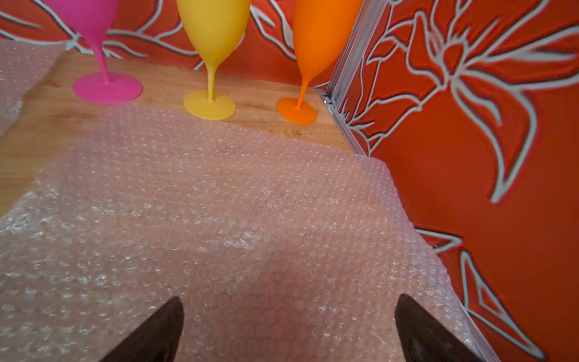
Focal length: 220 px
Q1. How far off is pixel column 148, row 74 from whoever took this picture? A rough figure will do.
A1. 0.34 metres.

Q2. What's the range from the camera to pixel column 192, row 21? A rough figure will do.
A2. 0.24 metres.

Q3. Compute the depth of pixel column 69, row 332 in camera coordinates. A rough figure will do.
A3. 0.14 metres.

Q4. Report the depth value at pixel column 234, row 295. A rough figure will do.
A4. 0.18 metres.

Q5. Estimate how far from the lens pixel column 286, row 199 is. A rough figure will do.
A5. 0.25 metres.

Q6. Estimate the depth separation of pixel column 269, row 99 relative to pixel column 224, row 297. A rough figure will do.
A6. 0.22 metres.

